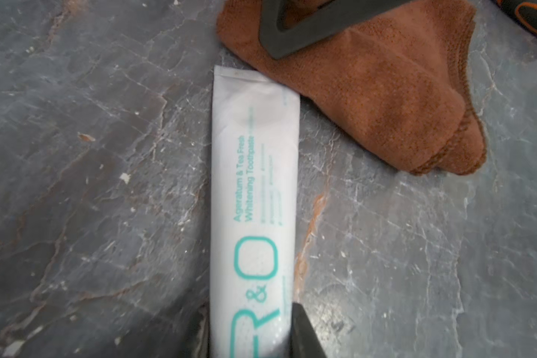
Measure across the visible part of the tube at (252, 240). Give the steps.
Actual size: about 3.3 cm
Endpoints: (210, 239), (294, 241)
Size in the image = sqrt((294 - 210)^2 + (241 - 239)^2) = 84 px
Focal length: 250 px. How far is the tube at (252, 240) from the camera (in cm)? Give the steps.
Depth = focal length * actual size / size in the image = 250 * 3.3 / 84 = 9.8 cm
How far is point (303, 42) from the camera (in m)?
0.12
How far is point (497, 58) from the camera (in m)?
0.23
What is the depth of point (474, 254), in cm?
14.0
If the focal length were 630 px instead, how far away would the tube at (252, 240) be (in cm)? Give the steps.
Depth = focal length * actual size / size in the image = 630 * 3.3 / 84 = 24.8 cm
